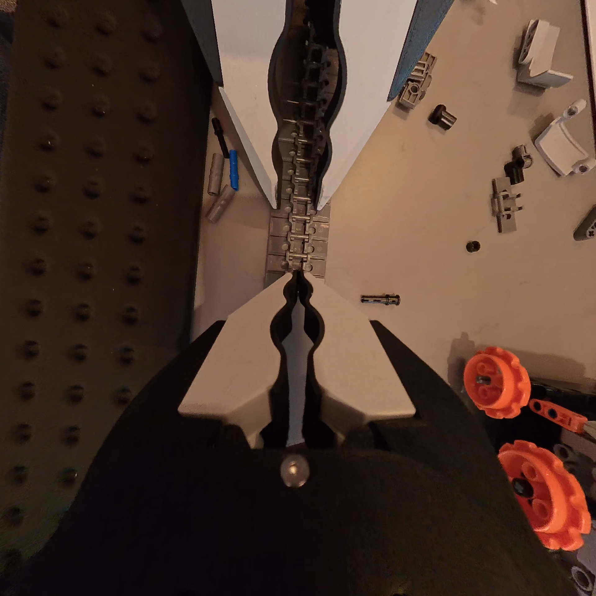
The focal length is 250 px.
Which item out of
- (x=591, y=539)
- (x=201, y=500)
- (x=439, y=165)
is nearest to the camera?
(x=201, y=500)

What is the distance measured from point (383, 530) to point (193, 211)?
158 mm

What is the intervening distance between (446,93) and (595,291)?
0.180 metres

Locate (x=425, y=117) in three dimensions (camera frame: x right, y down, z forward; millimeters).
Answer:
(87, -124, 172)

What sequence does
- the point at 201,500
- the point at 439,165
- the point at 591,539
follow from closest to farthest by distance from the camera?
1. the point at 201,500
2. the point at 591,539
3. the point at 439,165

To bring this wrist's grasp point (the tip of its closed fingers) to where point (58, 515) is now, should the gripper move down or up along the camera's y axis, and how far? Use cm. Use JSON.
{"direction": "down", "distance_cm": 12.7}

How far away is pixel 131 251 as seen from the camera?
13.4 cm

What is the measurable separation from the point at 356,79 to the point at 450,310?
0.146m

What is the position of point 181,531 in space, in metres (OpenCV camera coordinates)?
(-0.019, 0.039, 0.042)

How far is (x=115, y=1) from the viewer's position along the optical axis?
13.2cm

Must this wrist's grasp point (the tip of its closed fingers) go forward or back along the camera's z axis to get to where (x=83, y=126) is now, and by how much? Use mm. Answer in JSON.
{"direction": "back", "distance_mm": 21}

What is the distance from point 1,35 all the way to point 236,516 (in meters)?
0.305

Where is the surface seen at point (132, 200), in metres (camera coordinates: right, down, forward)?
(-0.089, -0.052, 0.134)

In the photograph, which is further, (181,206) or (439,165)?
(439,165)

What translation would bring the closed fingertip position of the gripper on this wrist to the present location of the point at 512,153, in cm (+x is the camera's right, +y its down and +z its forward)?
(15.2, -8.7, 2.5)

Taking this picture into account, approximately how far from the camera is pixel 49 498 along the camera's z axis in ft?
0.424

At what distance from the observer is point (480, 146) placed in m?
0.176

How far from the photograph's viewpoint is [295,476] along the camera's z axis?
54 mm

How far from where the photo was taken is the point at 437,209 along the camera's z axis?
173 mm

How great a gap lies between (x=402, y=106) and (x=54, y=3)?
20.2cm

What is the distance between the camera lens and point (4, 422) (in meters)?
0.128

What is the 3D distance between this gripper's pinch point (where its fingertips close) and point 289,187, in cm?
5.7

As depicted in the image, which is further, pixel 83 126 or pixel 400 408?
pixel 83 126

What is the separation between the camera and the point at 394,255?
0.557 ft

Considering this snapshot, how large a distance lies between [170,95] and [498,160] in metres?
0.215

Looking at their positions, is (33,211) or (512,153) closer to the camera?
(33,211)

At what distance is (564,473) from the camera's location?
108 millimetres
